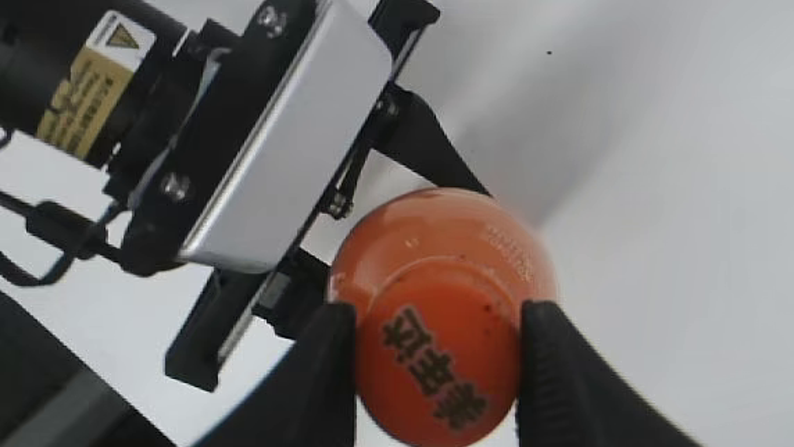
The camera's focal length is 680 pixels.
Query: length the label at pixel <118, 45> please
(in cm)
Result: 4.5cm
